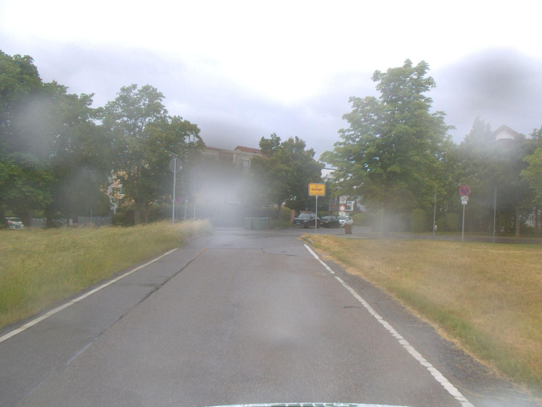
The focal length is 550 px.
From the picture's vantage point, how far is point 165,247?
18323 millimetres

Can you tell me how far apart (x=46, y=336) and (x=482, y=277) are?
8828 mm

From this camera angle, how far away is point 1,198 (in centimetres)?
3307

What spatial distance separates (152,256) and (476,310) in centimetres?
1062

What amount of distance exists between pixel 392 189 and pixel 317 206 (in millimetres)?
41960

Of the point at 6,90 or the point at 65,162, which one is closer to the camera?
the point at 6,90

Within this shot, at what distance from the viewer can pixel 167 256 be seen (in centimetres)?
1620

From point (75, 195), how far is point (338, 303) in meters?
34.6

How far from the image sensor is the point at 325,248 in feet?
62.8

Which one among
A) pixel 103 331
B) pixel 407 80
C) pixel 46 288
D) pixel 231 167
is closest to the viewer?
pixel 103 331

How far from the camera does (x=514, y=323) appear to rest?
23.0ft

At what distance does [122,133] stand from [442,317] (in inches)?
1317

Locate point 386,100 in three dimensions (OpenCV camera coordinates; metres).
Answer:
(6.91, -5.88, 32.54)

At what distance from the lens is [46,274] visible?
9935 millimetres

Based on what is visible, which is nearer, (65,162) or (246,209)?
(65,162)

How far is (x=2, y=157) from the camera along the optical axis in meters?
32.1

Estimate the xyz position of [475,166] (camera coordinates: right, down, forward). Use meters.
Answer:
(17.15, -2.98, 45.38)

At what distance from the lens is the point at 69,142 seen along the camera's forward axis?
143 feet

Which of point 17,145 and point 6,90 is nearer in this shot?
point 6,90

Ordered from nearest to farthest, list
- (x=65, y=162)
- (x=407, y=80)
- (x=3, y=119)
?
(x=407, y=80) → (x=3, y=119) → (x=65, y=162)

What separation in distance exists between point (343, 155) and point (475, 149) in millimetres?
19436

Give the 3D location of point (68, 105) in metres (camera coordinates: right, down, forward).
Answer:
(-15.16, -7.00, 41.44)

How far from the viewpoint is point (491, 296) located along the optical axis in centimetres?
913
